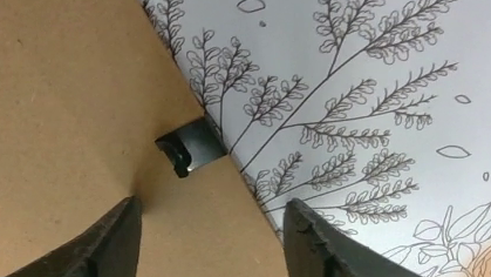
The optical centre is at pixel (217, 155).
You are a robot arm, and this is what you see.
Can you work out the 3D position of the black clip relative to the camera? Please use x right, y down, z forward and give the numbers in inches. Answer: -0.3, -0.1, 5.6
